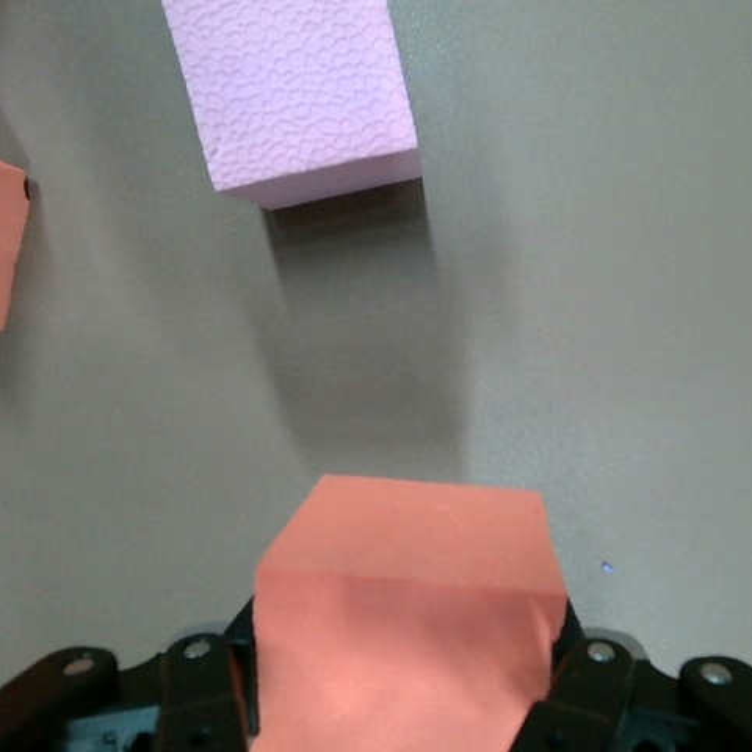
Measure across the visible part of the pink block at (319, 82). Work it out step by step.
Actual size ≈ 5.8 cm
Opposite edges: (192, 110), (399, 65)
Size in pixels = √((399 - 192)² + (110 - 65)²) = 212 px
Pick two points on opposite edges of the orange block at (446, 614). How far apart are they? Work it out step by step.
Actual size ≈ 6.0 cm
Opposite edges: (254, 613), (563, 616)
Size in pixels = √((563 - 254)² + (616 - 613)²) = 309 px
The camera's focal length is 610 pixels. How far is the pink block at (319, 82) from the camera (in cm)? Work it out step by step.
Distance from the camera = focal length · actual size / size in pixels = 610 · 5.8 / 212 = 16.7 cm
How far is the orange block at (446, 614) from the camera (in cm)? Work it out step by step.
Distance from the camera = focal length · actual size / size in pixels = 610 · 6.0 / 309 = 11.8 cm
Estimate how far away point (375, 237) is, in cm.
23.5
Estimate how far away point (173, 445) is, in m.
0.246
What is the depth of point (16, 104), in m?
0.219
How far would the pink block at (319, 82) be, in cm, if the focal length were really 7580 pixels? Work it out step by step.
Distance from the camera = focal length · actual size / size in pixels = 7580 · 5.8 / 212 = 207.4 cm
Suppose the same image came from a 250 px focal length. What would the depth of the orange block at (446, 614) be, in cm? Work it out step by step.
Distance from the camera = focal length · actual size / size in pixels = 250 · 6.0 / 309 = 4.9 cm
